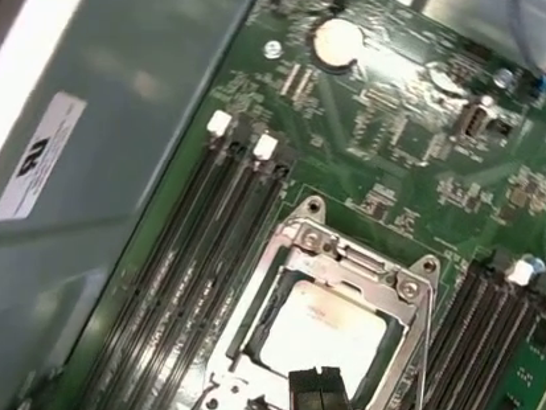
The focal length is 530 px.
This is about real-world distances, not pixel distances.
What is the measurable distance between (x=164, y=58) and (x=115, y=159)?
0.113 feet

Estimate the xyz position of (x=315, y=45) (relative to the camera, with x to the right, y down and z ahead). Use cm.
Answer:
(1.8, -6.7, 21.9)

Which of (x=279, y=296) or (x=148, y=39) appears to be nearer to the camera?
(x=148, y=39)

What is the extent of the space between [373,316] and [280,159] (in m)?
0.075

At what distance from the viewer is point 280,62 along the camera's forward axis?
0.224m

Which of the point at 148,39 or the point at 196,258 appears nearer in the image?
the point at 148,39

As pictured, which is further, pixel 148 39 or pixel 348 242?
pixel 348 242

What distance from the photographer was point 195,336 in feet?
0.731

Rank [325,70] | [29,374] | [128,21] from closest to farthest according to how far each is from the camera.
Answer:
[128,21] < [29,374] < [325,70]

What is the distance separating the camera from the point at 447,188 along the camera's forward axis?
0.224m

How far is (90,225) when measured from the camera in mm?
173

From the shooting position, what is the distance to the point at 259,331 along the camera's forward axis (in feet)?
0.724

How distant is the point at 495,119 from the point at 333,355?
0.120 meters

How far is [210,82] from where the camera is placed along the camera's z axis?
224mm

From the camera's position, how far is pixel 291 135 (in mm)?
224

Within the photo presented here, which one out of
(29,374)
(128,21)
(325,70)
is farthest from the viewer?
(325,70)

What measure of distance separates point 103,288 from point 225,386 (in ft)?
0.216

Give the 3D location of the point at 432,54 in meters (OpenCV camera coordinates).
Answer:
(0.069, -0.065, 0.223)

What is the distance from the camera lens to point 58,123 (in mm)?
114

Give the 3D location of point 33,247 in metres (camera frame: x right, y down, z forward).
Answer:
(-0.062, 0.011, 0.137)

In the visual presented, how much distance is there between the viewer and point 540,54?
0.235m

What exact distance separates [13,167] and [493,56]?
0.197 meters

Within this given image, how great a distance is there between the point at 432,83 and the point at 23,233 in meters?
0.172
